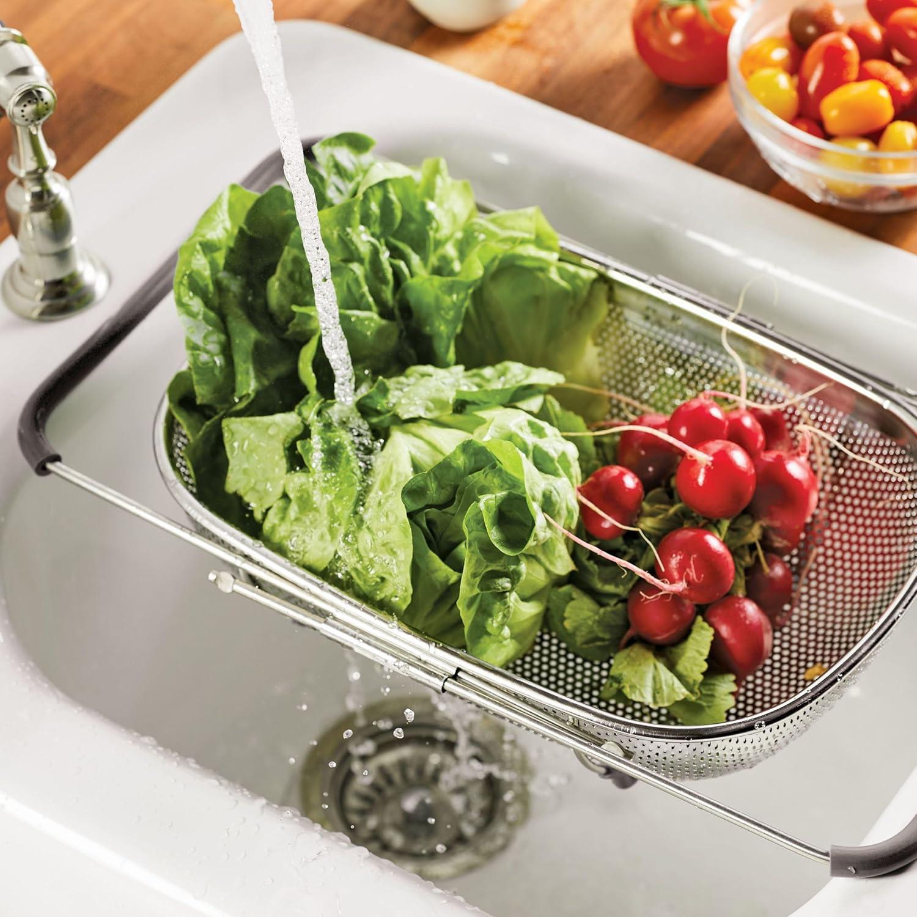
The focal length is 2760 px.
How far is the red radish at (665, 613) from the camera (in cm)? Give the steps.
Endpoints: (627, 613), (695, 613)
Real span ~ 3.1 cm
Span in pixels = 695 - 627 = 68 px
Distance = focal length * real span / span in pixels = 2760 * 3.1 / 68 = 125.8 cm
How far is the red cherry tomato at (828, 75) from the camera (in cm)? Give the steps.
Endpoints: (858, 49), (799, 112)
Real span ~ 4.2 cm
Span in pixels = sqrt((858 - 799)**2 + (112 - 49)**2) = 86 px
Distance = focal length * real span / span in pixels = 2760 * 4.2 / 86 = 134.8 cm
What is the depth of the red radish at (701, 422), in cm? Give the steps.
Endpoints: (667, 424), (727, 424)
Real span ~ 2.8 cm
Span in pixels = 727 - 667 = 60 px
Distance = focal length * real span / span in pixels = 2760 * 2.8 / 60 = 128.8 cm
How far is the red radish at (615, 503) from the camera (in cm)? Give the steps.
Endpoints: (611, 465), (611, 539)
Real span ~ 3.4 cm
Span in pixels = 539 - 465 = 74 px
Distance = focal length * real span / span in pixels = 2760 * 3.4 / 74 = 126.8 cm
